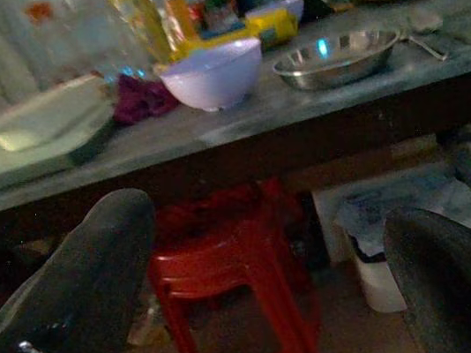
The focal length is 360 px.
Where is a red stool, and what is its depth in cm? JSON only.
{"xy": [236, 249], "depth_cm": 67.6}
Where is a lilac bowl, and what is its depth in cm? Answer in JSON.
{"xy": [213, 80], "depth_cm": 42.5}
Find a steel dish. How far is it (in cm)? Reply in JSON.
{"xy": [355, 48], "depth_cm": 46.9}
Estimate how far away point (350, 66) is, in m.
0.379
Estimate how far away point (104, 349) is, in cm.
6.8
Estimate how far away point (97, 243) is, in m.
0.070
